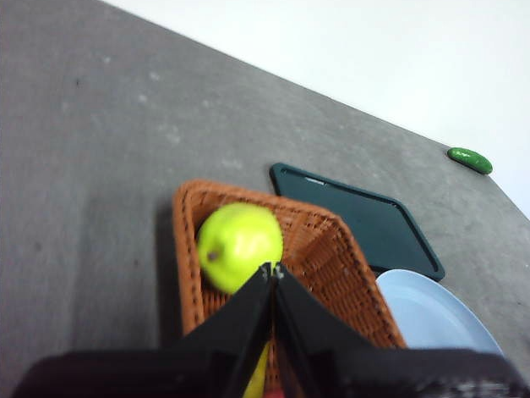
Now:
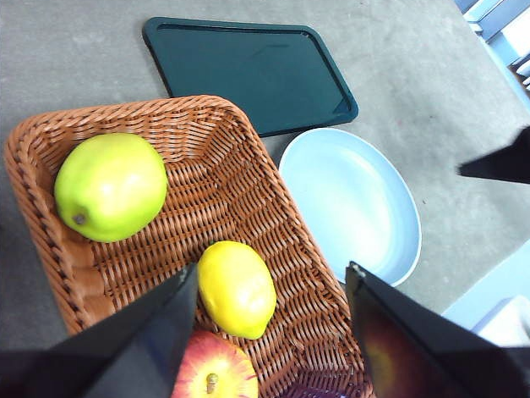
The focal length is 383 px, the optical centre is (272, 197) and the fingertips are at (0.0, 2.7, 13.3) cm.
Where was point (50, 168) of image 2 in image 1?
[194, 221]
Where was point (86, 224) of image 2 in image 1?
[216, 262]
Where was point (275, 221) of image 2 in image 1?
[371, 328]
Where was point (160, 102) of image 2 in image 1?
[284, 199]
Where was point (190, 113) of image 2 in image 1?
[304, 216]
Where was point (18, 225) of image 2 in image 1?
[148, 268]
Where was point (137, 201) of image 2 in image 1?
[260, 253]
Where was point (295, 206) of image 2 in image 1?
[392, 315]
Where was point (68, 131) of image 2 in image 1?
[215, 199]
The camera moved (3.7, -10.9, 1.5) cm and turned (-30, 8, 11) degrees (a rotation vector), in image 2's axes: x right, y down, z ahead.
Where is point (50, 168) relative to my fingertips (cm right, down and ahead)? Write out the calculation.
Same point in image 1: (194, 221)
Lens distortion: small
Corrected for the turn = (194, 221) rotated by (30, -8, -11) degrees = (110, 28)
Disparity in y = 28 - 168 = -140 px
Pixels from centre = 28 - 197 = -169 px
Depth = (focal length * move down - pixels from centre * move ahead) / disparity = (383 * (-10.9) - (-169) * 1.5) / (-140) = (-4174.7 - (-253.5)) / (-140) = -3921.2 / (-140) = 28.0 cm
Right of the camera: about -16.1 cm
Down from the camera: about -2.2 cm
From the fingertips = (right, down, depth) - fingertips = (-16.1, -2.2, 28.0) - (0.0, 2.7, 13.3) = (-16.1, -4.9, 14.7) cm
Would the fingertips close on that exact spot? no
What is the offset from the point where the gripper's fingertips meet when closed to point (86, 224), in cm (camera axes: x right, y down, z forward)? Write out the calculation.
Same point in image 1: (216, 262)
Lens distortion: small
Corrected for the turn = (216, 262) rotated by (30, -8, -11) degrees = (149, 71)
Disparity in y = 71 - 224 = -153 px
Pixels from centre = 71 - 197 = -126 px
Depth = (focal length * move down - pixels from centre * move ahead) / disparity = (383 * (-10.9) - (-126) * 1.5) / (-153) = (-4174.7 - (-189)) / (-153) = -3985.7 / (-153) = 26.1 cm
Right of the camera = (x - centre x) * depth / focal length = (86 - 272) * 26.1 / 383 = -12.7 cm
Down from the camera = (y - centre y) * depth / focal length = (224 - 197) * 26.1 / 383 = 1.8 cm
From the fingertips = (right, down, depth) - fingertips = (-12.7, 1.8, 26.1) - (0.0, 2.7, 13.3) = (-12.7, -0.9, 12.8) cm
Would the fingertips close on that exact spot? no
